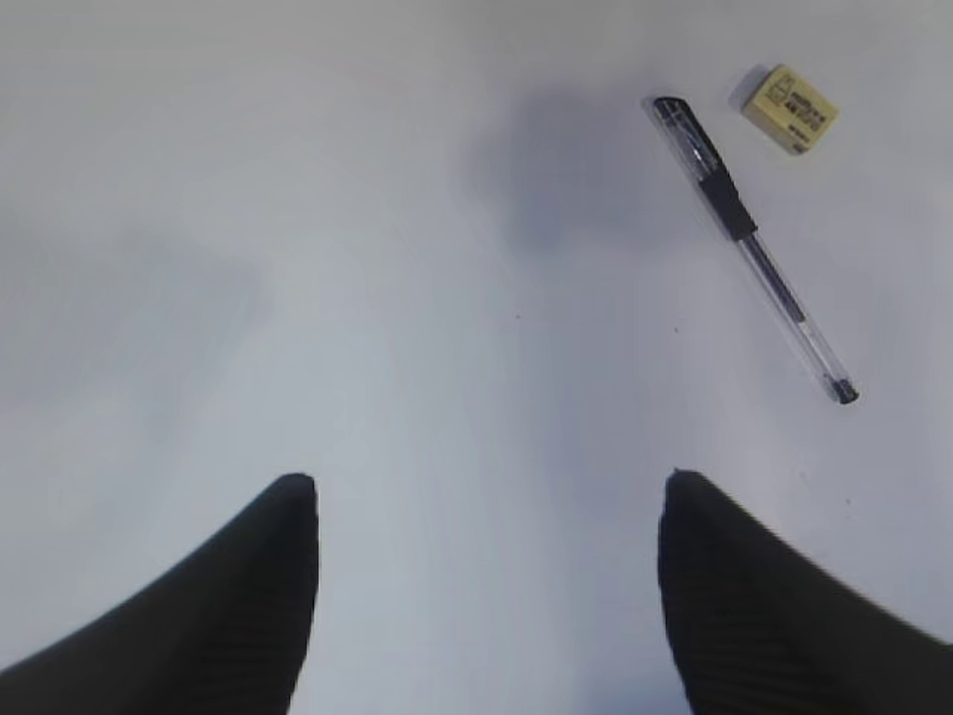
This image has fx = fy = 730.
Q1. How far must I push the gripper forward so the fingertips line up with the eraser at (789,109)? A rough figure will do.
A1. About 9 inches along the axis.

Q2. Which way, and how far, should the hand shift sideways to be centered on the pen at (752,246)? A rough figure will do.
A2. Something like 4 inches to the right.

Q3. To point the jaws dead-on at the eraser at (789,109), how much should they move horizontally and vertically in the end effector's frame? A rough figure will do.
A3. Move 5 inches to the right and 2 inches up.

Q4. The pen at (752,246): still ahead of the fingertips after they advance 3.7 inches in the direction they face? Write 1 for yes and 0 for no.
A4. 1

